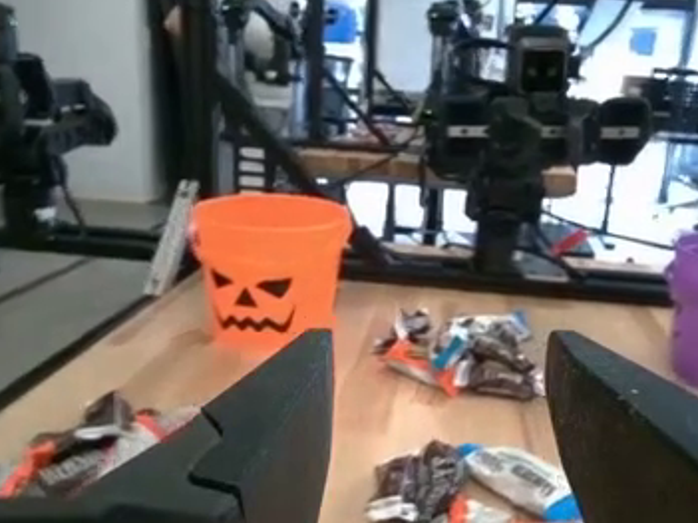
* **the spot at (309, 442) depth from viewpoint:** 87 mm
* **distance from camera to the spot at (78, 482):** 386 mm
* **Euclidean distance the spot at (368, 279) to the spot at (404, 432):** 342 mm
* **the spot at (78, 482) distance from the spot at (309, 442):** 351 mm
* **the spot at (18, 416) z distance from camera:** 473 mm
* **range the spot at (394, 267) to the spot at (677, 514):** 714 mm
